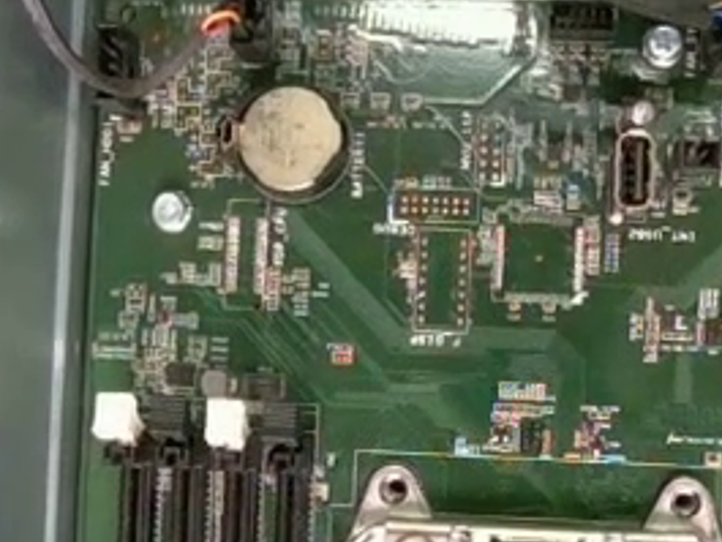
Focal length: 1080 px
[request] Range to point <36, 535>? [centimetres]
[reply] Maybe 20.4 cm.
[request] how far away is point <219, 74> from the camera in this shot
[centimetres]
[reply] I'd say 22.0 cm.
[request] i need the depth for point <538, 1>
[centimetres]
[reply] Its depth is about 21.2 cm.
